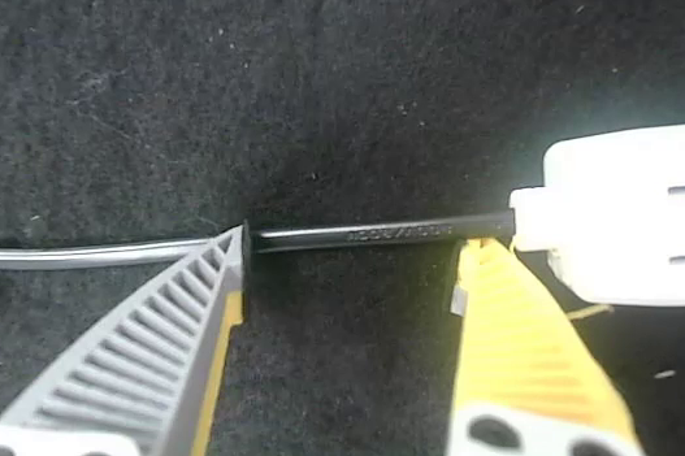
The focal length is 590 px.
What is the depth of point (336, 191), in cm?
12.0
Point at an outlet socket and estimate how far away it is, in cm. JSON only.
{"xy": [642, 212], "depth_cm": 9.5}
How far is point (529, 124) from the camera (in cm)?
11.6
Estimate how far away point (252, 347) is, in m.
0.127
